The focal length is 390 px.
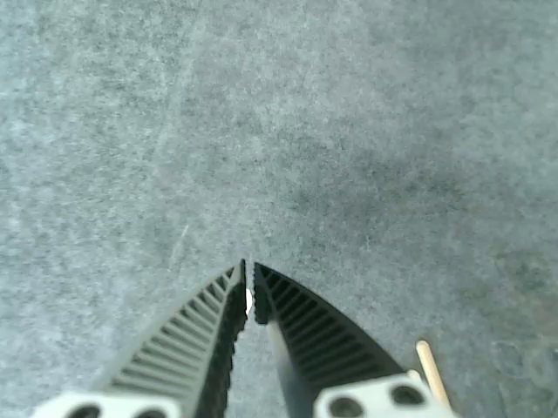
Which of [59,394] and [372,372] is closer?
[372,372]

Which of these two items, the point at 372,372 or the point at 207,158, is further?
the point at 207,158

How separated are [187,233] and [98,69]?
0.09 metres

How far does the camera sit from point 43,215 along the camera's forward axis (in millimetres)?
184

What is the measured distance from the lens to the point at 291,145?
177 millimetres

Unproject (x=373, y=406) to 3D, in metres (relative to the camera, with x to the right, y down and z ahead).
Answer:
(0.017, 0.035, 0.071)

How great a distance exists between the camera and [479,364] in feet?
0.59

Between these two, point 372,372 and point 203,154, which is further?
point 203,154

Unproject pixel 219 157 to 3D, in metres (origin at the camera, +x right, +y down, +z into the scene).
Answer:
(-0.027, -0.024, 0.179)

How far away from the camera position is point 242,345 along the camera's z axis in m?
0.18

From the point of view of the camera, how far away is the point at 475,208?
0.574 feet

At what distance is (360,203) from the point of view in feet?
0.58

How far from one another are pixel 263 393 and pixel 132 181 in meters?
0.12

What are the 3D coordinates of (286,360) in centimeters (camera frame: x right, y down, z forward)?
(0.2, 3.5, 9.2)

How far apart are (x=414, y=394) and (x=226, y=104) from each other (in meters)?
0.14

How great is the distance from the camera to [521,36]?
170 millimetres

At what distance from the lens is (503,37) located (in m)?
0.17

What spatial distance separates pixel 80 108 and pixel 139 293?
89mm

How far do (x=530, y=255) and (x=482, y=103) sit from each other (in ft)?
0.23

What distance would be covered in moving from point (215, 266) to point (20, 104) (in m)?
0.12

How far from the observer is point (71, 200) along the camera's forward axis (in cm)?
18.3
